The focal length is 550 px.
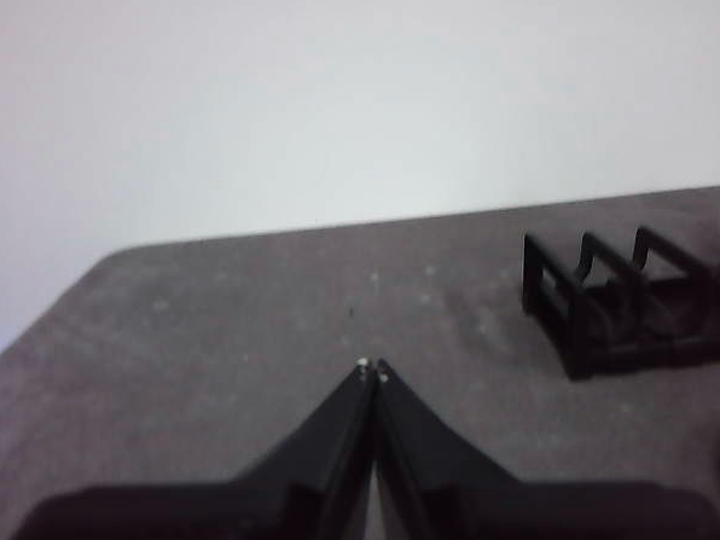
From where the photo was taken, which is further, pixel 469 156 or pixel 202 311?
pixel 469 156

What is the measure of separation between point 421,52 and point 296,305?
15.15 inches

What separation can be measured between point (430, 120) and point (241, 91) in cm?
25.8

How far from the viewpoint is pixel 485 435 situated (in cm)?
37.2

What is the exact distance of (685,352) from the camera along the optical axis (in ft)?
1.36

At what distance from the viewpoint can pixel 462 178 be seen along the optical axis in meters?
0.79

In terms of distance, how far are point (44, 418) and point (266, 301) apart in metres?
0.23

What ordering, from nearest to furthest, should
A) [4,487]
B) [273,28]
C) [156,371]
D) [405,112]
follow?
[4,487], [156,371], [273,28], [405,112]

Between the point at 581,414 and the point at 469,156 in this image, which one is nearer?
the point at 581,414

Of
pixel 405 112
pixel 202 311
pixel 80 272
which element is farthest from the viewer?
pixel 80 272

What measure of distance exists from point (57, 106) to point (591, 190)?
0.75 metres

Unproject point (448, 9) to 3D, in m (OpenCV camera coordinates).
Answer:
(0.114, -0.337, 0.706)

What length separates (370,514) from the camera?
1.060 ft

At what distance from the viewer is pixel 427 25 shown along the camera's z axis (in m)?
0.71

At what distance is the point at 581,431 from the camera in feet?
1.20

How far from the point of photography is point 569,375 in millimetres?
418

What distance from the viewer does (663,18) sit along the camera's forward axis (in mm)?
727

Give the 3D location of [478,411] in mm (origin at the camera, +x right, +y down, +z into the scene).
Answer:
(86, 102, 395)

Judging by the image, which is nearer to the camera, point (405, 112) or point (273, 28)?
point (273, 28)

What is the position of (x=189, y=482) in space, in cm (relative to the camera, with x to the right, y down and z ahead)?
(-11.1, 13.8, 36.1)

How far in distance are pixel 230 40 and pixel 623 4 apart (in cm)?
51.6

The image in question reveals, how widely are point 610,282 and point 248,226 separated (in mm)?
499

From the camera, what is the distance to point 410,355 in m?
0.47
